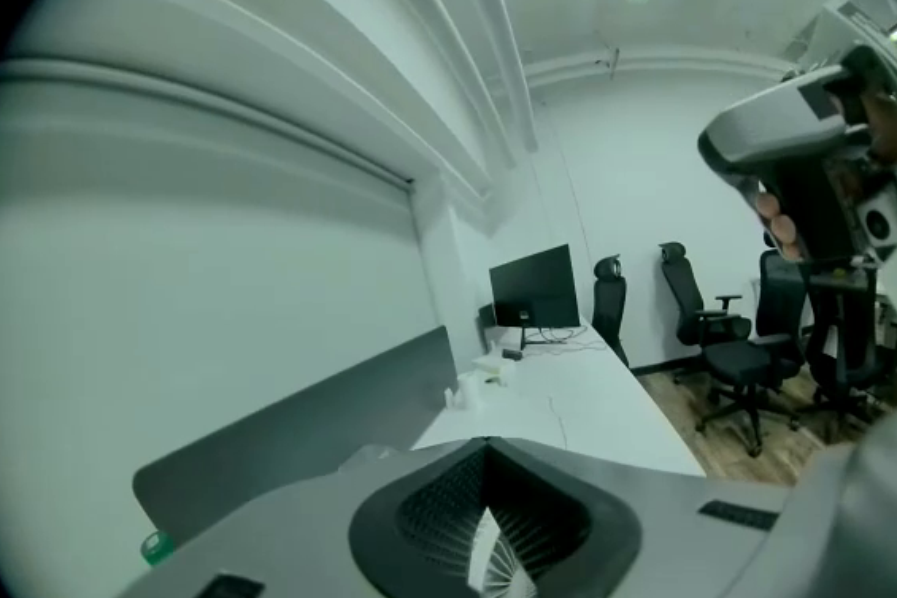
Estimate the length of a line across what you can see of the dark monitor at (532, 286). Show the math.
Actual span: about 35.0 cm
Opposite edges: (528, 256), (539, 327)
Span in the image = sqrt((539 - 528)^2 + (327 - 256)^2) = 72 px
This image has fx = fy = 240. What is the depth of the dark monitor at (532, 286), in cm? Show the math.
Distance from the camera = focal length * actual span / span in the image = 240 * 35.0 / 72 = 116.7 cm
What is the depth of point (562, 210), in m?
1.95
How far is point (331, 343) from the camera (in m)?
0.64
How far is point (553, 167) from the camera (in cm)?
190.8
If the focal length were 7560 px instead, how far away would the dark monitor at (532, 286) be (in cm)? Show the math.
Distance from the camera = focal length * actual span / span in the image = 7560 * 35.0 / 72 = 3675.0 cm
